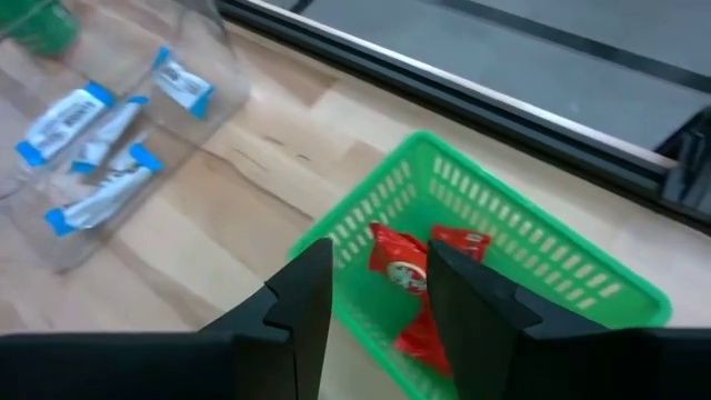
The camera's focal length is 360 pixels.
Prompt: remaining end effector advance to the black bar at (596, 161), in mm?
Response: 128 millimeters

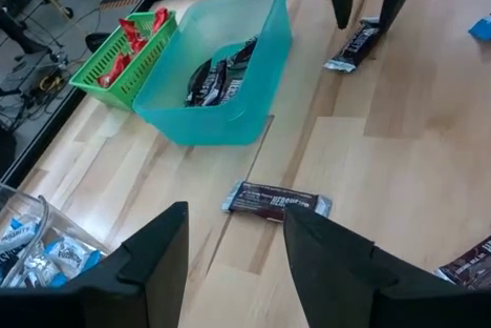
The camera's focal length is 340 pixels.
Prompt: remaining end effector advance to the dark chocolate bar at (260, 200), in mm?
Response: 156 millimeters

